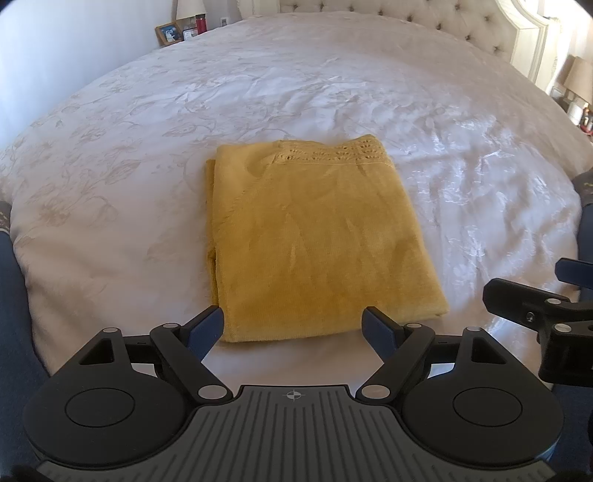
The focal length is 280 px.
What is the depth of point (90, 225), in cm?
27.5
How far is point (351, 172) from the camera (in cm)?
27.8
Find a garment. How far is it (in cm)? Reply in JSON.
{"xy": [315, 237], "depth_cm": 23.4}
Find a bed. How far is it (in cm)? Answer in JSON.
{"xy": [148, 148], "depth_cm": 36.4}
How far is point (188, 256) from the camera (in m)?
0.25
